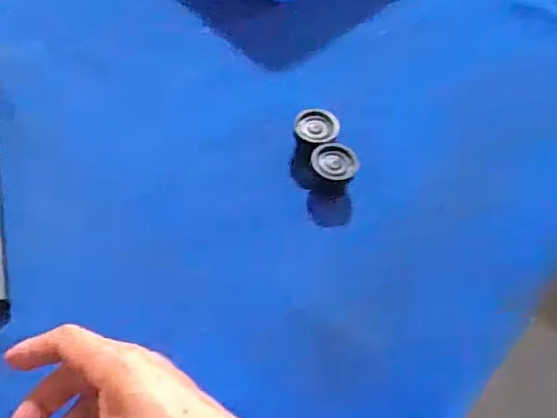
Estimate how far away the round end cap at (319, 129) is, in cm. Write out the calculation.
Opposite edges: (292, 129), (340, 129)
Physical size ≈ 3.9 cm
Size in the image = 340 − 292 = 48 px
Focal length ≈ 640 px
Depth = focal length × physical size ÷ size in the image = 640 × 3.9 ÷ 48 = 52.0 cm
